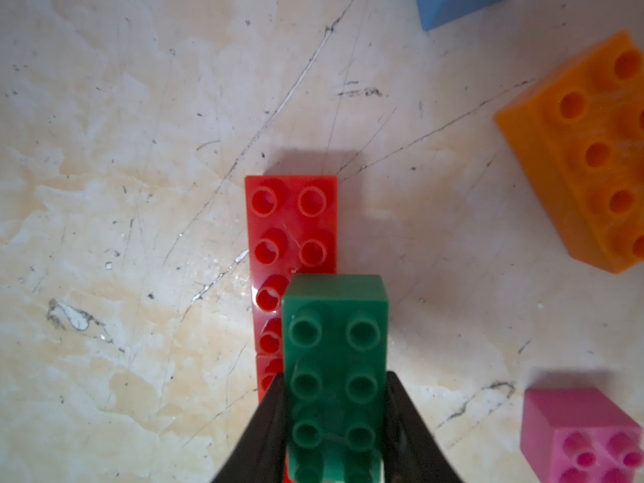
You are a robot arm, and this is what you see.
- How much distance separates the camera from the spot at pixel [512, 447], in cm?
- 13.3 cm.
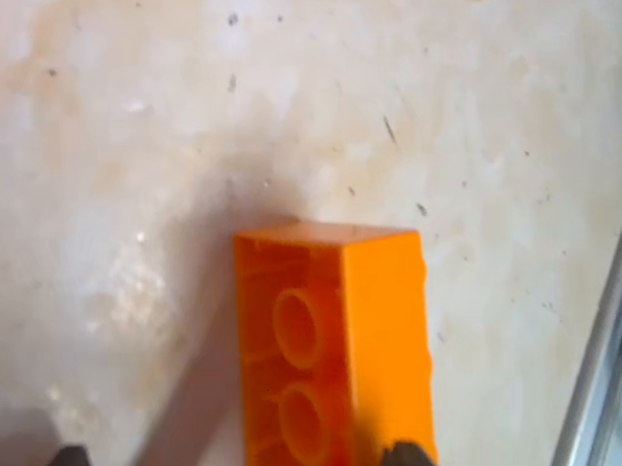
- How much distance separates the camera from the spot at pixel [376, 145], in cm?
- 14.7 cm.
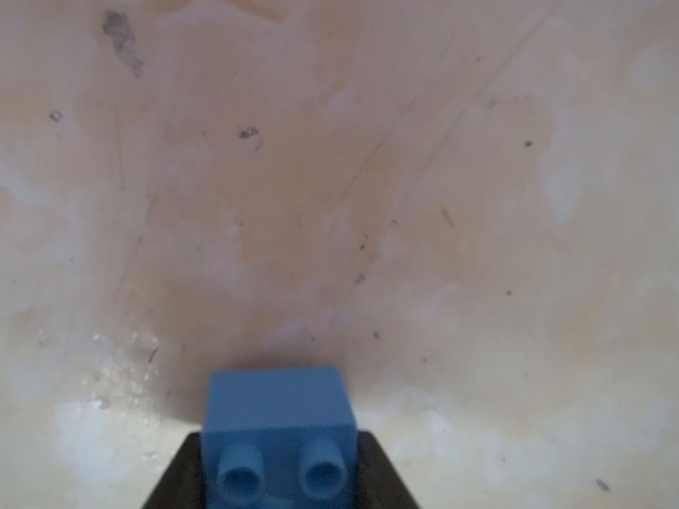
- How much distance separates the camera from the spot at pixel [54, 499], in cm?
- 9.7 cm.
